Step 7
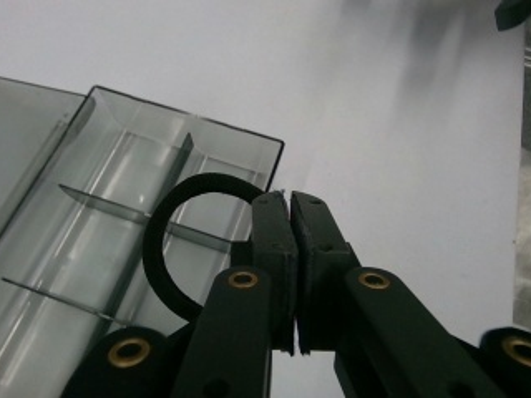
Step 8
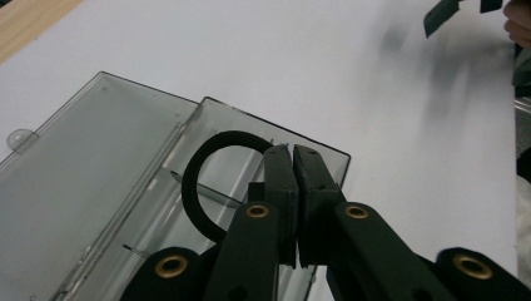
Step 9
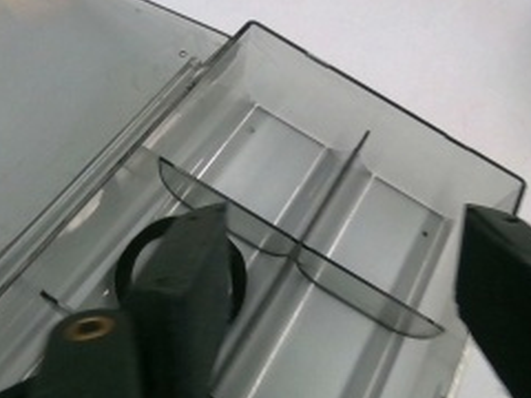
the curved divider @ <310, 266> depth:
7.0 in
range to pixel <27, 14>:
8.9 in
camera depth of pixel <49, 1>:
9.1 in
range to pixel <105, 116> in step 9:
8.3 in
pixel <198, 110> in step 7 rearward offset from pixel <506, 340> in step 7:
8.3 in
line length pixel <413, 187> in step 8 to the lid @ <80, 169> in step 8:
11.4 in
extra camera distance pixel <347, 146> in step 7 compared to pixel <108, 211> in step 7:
1.6 in
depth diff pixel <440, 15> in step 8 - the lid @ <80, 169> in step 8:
1.8 in
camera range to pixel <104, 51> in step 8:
11.2 in
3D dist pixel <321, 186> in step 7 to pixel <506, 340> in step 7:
7.7 in
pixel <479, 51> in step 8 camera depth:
13.3 in
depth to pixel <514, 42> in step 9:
10.9 in
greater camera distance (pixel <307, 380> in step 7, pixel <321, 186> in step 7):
Pixel <321, 186> in step 7
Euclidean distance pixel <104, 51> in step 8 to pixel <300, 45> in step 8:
8.4 in
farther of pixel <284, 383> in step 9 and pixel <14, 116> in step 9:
Pixel <14, 116> in step 9
